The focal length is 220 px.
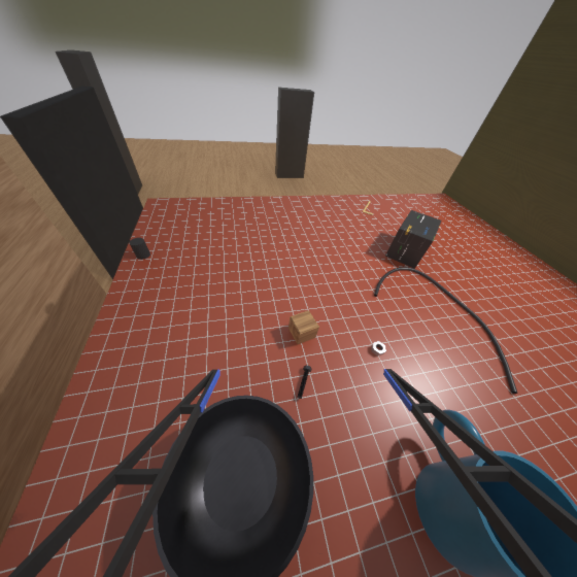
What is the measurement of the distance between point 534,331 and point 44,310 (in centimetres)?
94.6

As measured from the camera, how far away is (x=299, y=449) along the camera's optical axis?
0.671 ft

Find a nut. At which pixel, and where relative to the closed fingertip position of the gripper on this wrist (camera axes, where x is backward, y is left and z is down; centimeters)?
[376, 350], offset (-16.4, -11.0, 3.2)

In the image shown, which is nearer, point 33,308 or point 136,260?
point 136,260

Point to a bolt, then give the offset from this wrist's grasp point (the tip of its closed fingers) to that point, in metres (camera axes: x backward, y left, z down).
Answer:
[304,379], offset (-0.130, -0.011, 0.058)

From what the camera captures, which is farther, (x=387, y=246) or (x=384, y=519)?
(x=387, y=246)

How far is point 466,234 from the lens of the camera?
54.8cm

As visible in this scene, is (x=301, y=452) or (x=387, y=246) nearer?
(x=301, y=452)

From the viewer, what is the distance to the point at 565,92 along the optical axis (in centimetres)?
44.0

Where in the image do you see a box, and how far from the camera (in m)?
(413, 238), 0.408 m

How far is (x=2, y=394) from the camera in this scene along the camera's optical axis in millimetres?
400

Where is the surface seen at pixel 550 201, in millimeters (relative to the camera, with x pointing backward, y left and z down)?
(-475, -555, -184)

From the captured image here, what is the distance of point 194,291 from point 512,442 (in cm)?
44.3

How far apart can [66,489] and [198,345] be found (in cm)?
15.9

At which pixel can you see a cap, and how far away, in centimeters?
(139, 248), 38.0 centimeters

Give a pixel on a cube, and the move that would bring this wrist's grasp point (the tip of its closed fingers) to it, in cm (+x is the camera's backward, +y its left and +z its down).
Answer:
(303, 327), offset (-15.5, -1.1, -0.1)

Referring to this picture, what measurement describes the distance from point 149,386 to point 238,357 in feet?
0.335

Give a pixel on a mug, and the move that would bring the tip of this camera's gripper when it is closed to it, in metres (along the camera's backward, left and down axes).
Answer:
(470, 529), offset (-0.014, -0.115, 0.112)

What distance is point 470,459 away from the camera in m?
0.176

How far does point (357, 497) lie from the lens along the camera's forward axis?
207mm

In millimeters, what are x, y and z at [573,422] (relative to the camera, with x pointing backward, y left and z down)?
(-267, -339, 160)

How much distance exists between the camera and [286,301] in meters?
0.358

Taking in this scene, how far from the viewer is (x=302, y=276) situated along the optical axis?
15.72 inches
